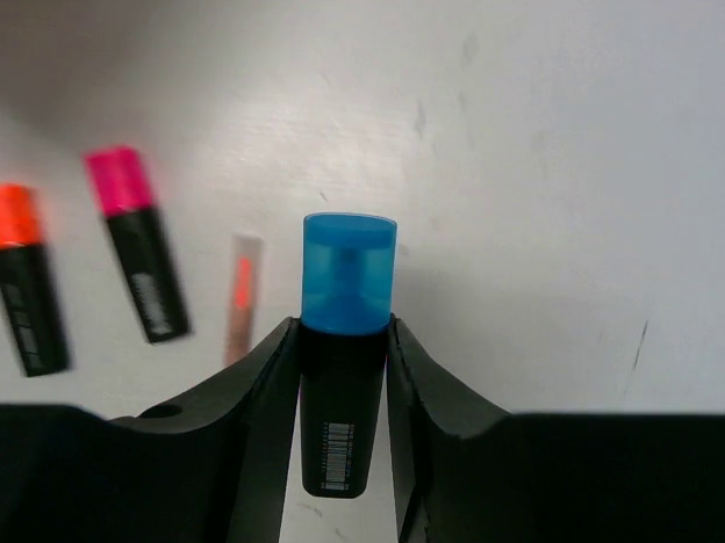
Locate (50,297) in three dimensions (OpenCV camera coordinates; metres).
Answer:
(-0.174, 0.015, 0.251)

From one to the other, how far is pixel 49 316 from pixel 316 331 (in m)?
0.197

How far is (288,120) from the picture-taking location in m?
0.243

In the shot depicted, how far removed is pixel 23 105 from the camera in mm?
246

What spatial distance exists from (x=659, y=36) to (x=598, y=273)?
0.126 metres

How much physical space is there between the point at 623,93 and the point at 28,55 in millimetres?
317

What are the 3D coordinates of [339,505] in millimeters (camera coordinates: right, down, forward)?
(-13, 136, 261)

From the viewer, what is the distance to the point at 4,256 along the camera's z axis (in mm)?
239

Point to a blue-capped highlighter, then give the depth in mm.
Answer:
[349,272], 129 mm

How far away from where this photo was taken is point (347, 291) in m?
0.130

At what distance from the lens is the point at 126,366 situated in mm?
259

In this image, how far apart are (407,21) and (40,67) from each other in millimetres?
197

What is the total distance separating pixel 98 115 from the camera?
24.5 cm

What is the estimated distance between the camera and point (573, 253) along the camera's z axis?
0.810 feet

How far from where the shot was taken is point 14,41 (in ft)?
0.795
